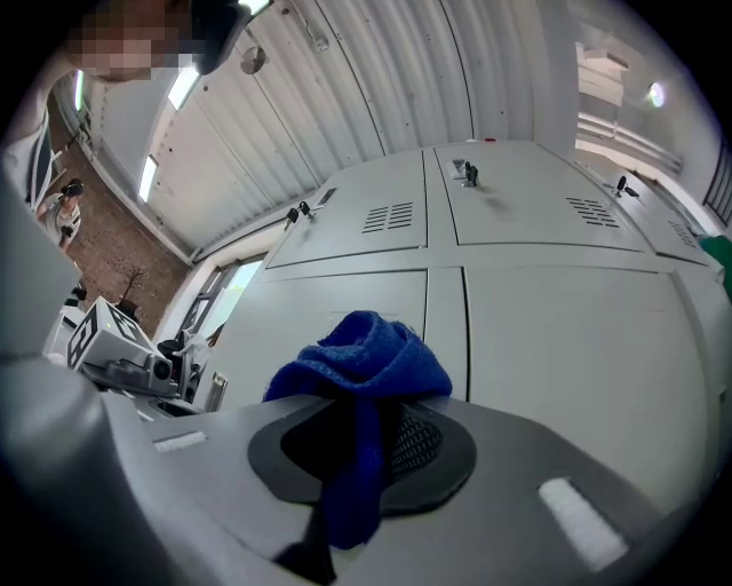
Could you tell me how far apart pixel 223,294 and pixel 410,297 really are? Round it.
296 cm.
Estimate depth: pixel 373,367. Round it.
8 cm.
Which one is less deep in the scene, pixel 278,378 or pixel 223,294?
Pixel 278,378.
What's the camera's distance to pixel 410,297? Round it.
14 cm.
